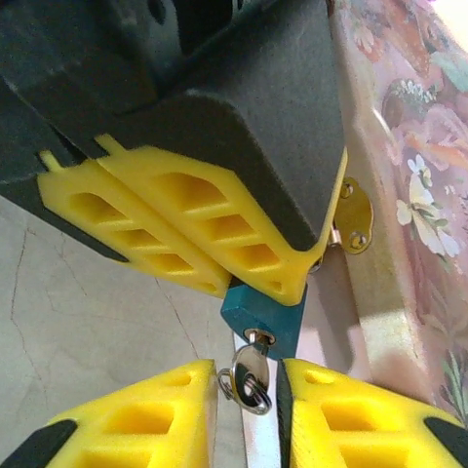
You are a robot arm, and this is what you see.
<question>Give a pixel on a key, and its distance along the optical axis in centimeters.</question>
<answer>(252, 369), 9 centimeters</answer>
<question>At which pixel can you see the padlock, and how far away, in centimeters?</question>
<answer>(262, 317), 9 centimeters</answer>
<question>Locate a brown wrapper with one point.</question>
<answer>No brown wrapper in this image.</answer>
